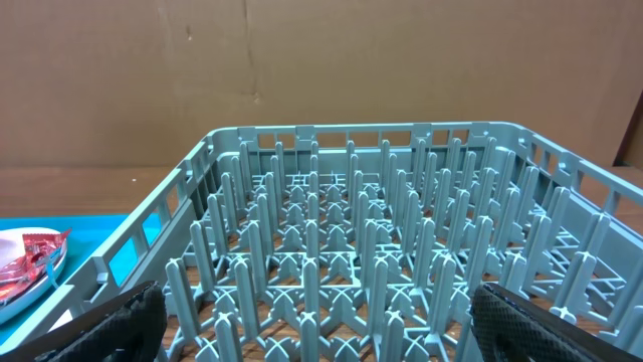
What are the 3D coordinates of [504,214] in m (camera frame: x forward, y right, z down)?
(0.395, 0.227, 0.043)

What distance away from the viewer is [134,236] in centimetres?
29.1

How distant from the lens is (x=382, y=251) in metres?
0.370

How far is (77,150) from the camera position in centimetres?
65.4

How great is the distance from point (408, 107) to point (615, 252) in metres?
0.360

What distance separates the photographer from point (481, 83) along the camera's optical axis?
1.867 feet

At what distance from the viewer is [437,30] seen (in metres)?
0.535

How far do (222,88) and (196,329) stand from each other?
1.399 ft

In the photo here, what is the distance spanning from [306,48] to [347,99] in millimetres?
111

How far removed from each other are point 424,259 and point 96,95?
634 millimetres

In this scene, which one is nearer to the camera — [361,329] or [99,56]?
[361,329]

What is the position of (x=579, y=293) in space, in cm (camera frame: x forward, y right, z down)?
(29.7, 24.0, 10.5)

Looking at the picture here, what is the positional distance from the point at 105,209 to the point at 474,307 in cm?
55.8

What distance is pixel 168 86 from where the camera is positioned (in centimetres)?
58.8

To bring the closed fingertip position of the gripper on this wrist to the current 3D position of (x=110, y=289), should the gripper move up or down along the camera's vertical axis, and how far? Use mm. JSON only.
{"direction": "down", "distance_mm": 50}

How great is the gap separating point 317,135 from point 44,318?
0.440m

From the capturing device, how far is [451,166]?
53.8cm

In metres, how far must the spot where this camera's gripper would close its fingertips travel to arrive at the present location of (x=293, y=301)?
0.237

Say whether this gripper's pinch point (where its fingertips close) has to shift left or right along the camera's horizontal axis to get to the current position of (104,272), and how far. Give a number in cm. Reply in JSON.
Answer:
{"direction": "left", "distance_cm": 16.2}

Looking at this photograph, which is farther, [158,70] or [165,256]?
[158,70]

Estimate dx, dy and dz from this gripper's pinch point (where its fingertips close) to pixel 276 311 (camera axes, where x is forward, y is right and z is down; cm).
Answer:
(20.8, -3.9, 8.8)

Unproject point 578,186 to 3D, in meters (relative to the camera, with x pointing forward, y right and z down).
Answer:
(0.394, 0.317, 0.009)

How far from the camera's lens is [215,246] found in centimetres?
37.8

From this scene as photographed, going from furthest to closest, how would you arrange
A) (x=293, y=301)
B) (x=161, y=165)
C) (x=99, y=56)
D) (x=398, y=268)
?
(x=161, y=165) > (x=99, y=56) > (x=398, y=268) > (x=293, y=301)

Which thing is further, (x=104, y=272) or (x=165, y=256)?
(x=165, y=256)

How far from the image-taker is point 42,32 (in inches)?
22.00

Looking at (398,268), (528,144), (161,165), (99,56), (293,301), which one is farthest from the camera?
(161,165)
